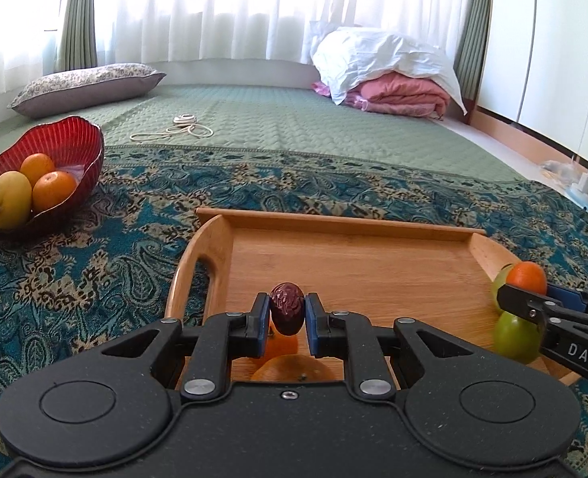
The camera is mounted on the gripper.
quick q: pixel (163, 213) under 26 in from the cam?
Yes
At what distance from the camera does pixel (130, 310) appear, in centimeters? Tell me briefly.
In this image, the depth of pixel (130, 310) is roughly 21.1 cm.
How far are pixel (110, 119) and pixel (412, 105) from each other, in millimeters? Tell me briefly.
Pixel (110, 119) and pixel (412, 105) are 1187 mm apart.
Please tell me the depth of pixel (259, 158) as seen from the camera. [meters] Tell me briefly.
In this image, the depth of pixel (259, 158) is roughly 0.513 m.
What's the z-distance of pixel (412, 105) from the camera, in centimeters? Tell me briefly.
Pixel (412, 105) sits 116.7 cm from the camera.
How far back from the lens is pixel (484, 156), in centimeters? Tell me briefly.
Pixel (484, 156) appears at a camera distance of 85.3 cm.
